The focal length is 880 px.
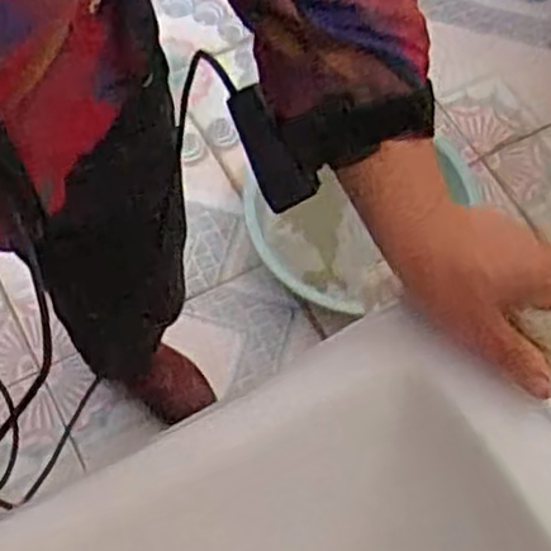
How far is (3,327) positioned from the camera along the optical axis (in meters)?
1.30

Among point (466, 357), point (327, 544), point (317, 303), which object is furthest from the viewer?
point (317, 303)

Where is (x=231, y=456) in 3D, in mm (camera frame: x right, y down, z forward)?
(-27, 111, 541)

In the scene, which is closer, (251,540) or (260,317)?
(251,540)

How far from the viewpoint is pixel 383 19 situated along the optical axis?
16.22 inches

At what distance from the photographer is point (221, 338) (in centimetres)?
135.3

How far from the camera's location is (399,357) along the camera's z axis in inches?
19.48

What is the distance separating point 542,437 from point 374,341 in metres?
0.10

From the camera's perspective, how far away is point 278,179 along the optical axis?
0.48 metres

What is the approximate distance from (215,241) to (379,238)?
92.7cm

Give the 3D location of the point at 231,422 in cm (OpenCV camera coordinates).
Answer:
(-2.7, 9.0, 54.2)

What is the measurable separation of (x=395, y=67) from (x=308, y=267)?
36.33 inches

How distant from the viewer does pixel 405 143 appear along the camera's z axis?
443mm

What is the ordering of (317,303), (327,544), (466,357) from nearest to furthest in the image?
(466,357) < (327,544) < (317,303)

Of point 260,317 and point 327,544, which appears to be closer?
point 327,544

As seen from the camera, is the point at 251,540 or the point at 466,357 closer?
the point at 466,357

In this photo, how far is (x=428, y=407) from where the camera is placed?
1.616 feet

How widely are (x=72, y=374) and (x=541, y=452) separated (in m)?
0.90

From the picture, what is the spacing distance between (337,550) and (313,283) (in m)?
0.82

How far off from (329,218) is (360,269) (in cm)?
10.3

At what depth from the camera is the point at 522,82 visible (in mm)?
1588

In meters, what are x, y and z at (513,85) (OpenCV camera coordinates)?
(0.434, -0.347, 1.588)

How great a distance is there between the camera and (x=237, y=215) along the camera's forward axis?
4.549 feet
